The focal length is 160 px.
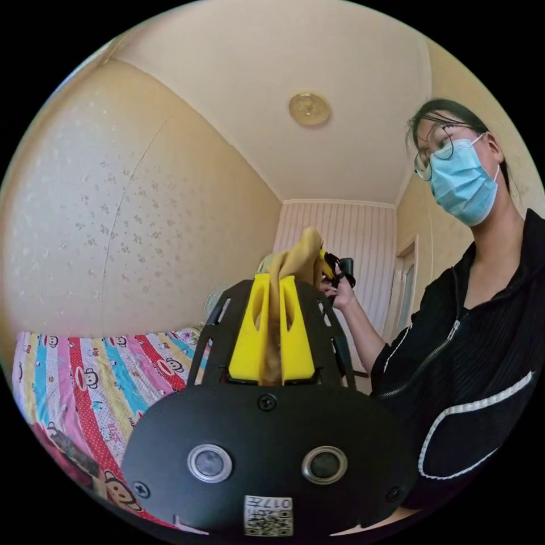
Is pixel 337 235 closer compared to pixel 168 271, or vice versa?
pixel 168 271

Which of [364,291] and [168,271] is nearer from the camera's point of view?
[168,271]

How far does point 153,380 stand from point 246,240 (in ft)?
5.345

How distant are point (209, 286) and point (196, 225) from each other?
585 mm

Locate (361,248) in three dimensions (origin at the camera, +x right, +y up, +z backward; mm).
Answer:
(1222, 399, -2024)

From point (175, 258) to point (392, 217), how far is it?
2.716 meters

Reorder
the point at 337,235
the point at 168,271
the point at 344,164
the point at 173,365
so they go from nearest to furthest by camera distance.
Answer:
the point at 173,365 < the point at 168,271 < the point at 344,164 < the point at 337,235

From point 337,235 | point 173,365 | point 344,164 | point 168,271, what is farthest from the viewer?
point 337,235

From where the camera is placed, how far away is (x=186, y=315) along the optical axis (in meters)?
1.263

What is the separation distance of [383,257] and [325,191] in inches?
49.77

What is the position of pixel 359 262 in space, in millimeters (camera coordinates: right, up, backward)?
(1171, 205, -2016)

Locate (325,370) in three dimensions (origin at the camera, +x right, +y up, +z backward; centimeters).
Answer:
(2.2, -4.1, -6.1)

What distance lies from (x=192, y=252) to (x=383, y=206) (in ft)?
8.452

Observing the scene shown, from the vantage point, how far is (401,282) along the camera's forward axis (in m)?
1.735

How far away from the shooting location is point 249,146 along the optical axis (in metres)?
1.409

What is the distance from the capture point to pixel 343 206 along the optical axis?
7.157 ft

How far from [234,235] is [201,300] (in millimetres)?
758

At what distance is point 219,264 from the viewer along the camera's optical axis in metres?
1.552

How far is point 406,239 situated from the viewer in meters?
1.527

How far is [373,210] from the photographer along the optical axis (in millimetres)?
2003

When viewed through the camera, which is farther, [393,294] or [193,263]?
[393,294]

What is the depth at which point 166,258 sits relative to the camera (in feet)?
3.420

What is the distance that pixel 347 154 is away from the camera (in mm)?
1318
